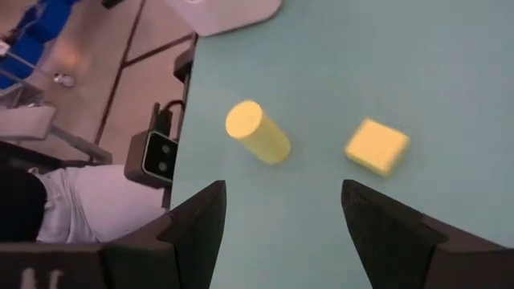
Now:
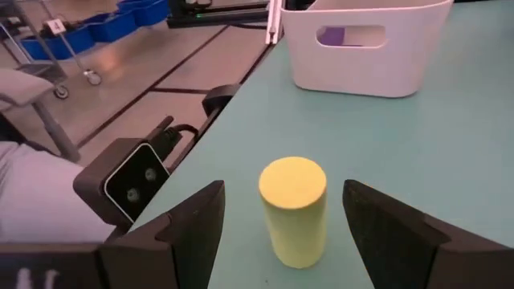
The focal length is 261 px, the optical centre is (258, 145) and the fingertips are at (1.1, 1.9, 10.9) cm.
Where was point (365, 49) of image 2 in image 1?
out of view
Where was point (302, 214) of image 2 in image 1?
[259, 134]
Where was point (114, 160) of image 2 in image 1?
[139, 151]
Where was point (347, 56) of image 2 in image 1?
out of view
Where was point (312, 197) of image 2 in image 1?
[258, 123]
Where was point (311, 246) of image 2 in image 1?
[279, 146]
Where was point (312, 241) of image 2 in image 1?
[278, 143]
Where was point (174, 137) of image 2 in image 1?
[167, 115]
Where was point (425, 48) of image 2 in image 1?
out of view
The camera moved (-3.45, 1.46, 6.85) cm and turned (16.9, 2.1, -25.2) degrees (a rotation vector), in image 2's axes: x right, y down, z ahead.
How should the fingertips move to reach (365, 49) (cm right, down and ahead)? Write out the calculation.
Same point in image 1: out of view, so can't triangulate
Depth: about 21.9 cm
Right of the camera: about 9.1 cm
Down from the camera: about -8.2 cm
From the fingertips = (right, down, depth) - fingertips = (9.1, -8.2, 21.9) - (1.1, 1.9, 10.9) = (8.0, -10.1, 11.0) cm
Between the fingers? no
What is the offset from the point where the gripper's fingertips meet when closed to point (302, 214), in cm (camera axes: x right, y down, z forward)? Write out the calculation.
Same point in image 1: (259, 134)
Lens distortion: small
Corrected for the turn = (259, 134) rotated by (-16.9, -2.1, 25.2) degrees = (237, 209)
Shift in x = 237 - 302 = -65 px
Pixels from centre = 237 - 258 = -21 px
Depth = (focal length * move right - pixels from centre * move ahead) / shift = (261 * (-3.45) - (-21) * 6.85) / (-65) = (-900.45 - (-143.85)) / (-65) = -756.6 / (-65) = 11.6 cm
Right of the camera = (x - centre x) * depth / focal length = (302 - 258) * 11.6 / 261 = 2.0 cm
Down from the camera = (y - centre y) * depth / focal length = (214 - 145) * 11.6 / 261 = 3.1 cm
From the fingertips = (right, down, depth) - fingertips = (2.0, 3.1, 11.6) - (1.1, 1.9, 10.9) = (0.9, 1.2, 0.7) cm
Between the fingers? maybe
